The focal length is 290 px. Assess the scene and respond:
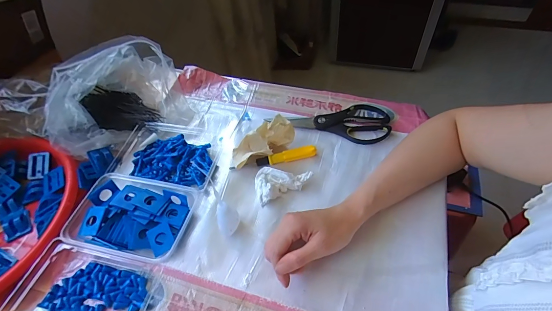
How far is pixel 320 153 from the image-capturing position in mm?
503

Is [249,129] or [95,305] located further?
[249,129]

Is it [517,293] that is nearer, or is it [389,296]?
[517,293]

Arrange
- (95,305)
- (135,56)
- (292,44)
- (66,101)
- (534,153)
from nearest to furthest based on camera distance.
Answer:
1. (534,153)
2. (95,305)
3. (66,101)
4. (135,56)
5. (292,44)

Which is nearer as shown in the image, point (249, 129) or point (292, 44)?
point (249, 129)

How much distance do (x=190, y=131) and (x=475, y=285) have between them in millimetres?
482

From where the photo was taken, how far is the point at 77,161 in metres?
0.510

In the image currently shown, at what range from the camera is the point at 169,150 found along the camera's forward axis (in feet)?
1.685

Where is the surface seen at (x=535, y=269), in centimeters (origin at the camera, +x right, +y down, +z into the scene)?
(24.5, 10.7, 26.8)

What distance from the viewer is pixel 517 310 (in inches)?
10.89

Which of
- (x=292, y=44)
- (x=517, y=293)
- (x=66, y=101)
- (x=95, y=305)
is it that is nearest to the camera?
(x=517, y=293)

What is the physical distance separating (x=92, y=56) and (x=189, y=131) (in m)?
0.225

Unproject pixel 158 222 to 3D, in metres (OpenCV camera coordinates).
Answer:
(-0.170, 0.097, 0.435)

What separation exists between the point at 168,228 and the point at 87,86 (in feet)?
0.967

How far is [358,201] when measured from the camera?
393 mm

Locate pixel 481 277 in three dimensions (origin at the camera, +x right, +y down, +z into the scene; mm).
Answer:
(246, 146, 343)

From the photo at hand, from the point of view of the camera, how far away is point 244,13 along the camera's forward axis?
150.4cm

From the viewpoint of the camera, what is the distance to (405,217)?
1.339 feet

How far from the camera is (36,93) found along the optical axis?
511mm

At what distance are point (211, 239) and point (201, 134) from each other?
0.647ft

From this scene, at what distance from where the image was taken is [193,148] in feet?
1.727

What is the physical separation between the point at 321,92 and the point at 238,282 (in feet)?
1.278

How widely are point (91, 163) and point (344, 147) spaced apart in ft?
1.413
